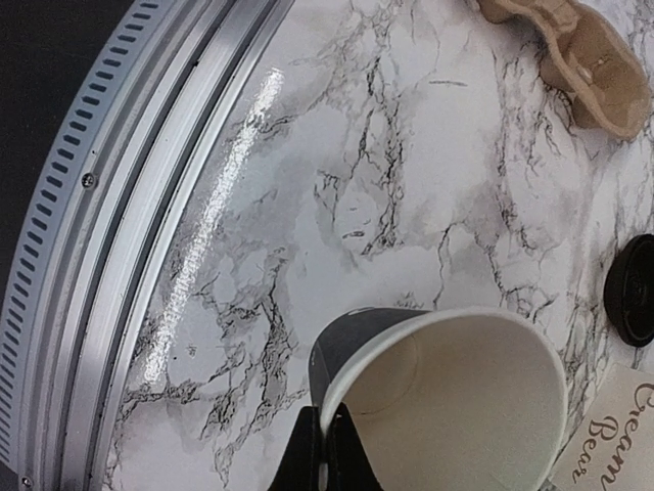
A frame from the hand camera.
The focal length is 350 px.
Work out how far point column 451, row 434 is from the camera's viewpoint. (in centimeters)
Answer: around 13.1 cm
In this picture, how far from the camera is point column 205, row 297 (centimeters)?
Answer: around 20.1 cm
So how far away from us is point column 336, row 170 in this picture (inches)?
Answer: around 8.1 in
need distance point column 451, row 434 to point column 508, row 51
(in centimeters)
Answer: around 26.1 cm
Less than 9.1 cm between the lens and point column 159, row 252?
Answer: nope
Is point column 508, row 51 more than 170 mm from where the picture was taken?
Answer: yep
